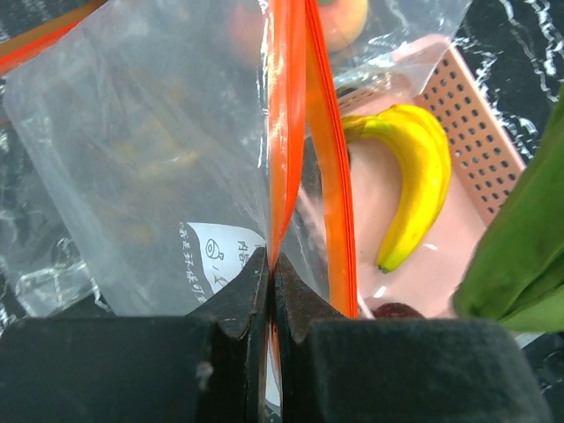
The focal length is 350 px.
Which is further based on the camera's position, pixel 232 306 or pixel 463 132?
pixel 463 132

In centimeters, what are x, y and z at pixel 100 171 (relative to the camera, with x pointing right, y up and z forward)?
(-17.6, 4.2, 34.3)

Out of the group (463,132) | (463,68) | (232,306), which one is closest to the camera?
(232,306)

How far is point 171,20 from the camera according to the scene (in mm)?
339

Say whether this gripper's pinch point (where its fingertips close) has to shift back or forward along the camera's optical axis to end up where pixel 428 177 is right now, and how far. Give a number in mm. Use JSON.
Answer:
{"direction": "forward", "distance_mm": 183}

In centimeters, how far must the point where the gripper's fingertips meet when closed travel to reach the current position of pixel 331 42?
24.8

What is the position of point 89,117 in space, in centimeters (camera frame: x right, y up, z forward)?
(-18.8, 9.7, 34.6)

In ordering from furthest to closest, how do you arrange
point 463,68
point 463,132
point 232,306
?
point 463,132, point 463,68, point 232,306

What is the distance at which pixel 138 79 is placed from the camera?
34.5 centimetres

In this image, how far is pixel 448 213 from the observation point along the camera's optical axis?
398mm

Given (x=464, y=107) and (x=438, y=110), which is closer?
(x=464, y=107)

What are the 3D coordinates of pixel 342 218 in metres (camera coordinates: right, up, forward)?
(0.029, -0.002, 0.152)

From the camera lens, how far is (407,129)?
1.129 ft

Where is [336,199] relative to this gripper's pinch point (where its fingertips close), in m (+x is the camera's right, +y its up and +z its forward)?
(0.028, 0.025, 0.002)

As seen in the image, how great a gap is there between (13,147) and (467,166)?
486mm

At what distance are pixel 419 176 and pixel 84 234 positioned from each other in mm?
337

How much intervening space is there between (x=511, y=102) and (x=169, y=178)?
427 mm

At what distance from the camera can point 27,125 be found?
34.0 centimetres

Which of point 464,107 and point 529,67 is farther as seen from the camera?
point 529,67

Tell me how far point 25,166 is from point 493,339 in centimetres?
43.0

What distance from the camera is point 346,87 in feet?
1.040

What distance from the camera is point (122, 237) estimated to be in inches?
13.53

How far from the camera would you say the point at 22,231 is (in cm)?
34.6

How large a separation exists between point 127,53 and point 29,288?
255 mm

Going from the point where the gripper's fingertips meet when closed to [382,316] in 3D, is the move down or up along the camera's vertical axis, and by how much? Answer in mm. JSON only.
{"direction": "down", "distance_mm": 82}

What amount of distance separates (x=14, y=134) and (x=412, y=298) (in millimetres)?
457

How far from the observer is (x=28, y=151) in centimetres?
34.4
